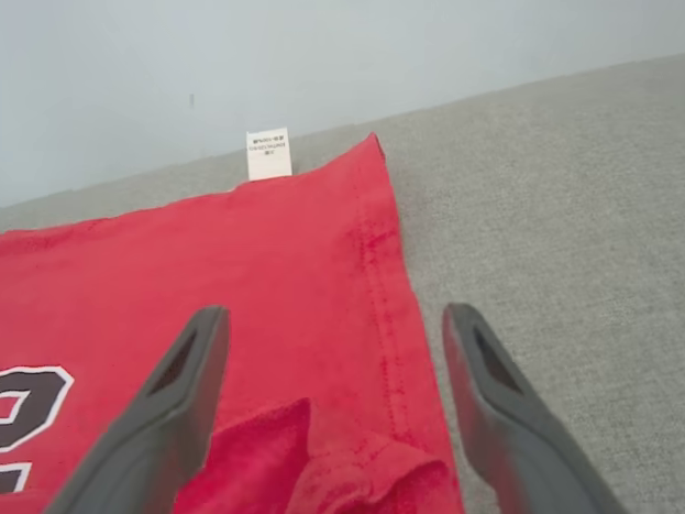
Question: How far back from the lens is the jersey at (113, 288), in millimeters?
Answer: Around 253 millimeters

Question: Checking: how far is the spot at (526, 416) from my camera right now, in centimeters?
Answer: Around 8.1 centimeters

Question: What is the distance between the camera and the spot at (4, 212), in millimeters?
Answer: Around 393 millimeters

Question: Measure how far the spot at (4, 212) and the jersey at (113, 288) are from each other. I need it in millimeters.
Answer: Around 202 millimeters

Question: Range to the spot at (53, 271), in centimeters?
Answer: Around 27.7 centimeters

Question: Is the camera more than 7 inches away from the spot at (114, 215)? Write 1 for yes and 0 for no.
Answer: 1

